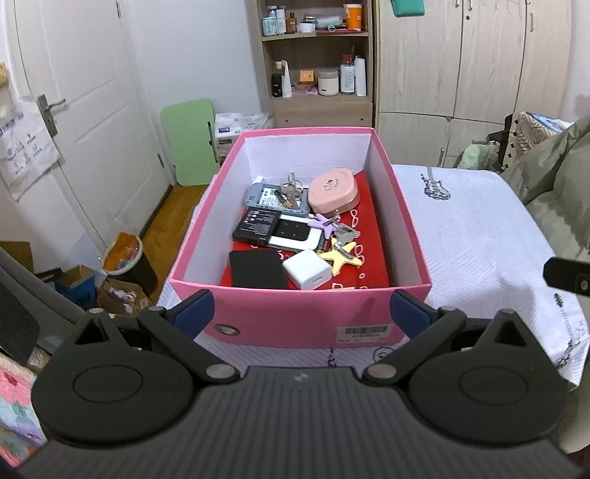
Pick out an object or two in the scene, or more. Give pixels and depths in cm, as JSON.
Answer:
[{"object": "pink box", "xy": [295, 313], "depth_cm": 21.1}]

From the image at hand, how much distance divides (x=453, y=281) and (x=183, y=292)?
1.020 ft

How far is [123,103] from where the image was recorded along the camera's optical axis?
48.73 inches

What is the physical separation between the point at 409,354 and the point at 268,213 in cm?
33.4

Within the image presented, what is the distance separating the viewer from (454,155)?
1.236 meters

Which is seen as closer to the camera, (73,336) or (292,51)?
(73,336)

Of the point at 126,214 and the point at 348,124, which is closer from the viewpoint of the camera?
the point at 348,124

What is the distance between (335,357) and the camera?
253 millimetres

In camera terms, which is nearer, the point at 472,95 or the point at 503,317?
the point at 503,317

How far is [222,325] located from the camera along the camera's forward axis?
239 mm

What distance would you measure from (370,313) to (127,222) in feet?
5.141

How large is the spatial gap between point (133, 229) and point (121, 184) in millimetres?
281

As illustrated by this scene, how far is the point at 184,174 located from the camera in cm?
179.5

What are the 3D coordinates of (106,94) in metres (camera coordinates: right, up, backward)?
(-1.042, 0.733, -1.073)

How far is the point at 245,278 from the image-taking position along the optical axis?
0.305 meters

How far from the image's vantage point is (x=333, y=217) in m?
0.378

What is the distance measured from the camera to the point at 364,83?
1.141m

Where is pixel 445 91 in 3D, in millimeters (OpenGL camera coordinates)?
(674, 640, -1018)
